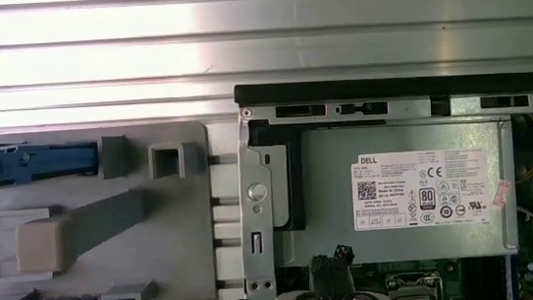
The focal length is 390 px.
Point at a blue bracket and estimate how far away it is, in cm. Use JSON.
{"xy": [19, 164], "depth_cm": 24.0}
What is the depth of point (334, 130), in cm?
21.8
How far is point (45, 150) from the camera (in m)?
0.267
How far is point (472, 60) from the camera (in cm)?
37.7
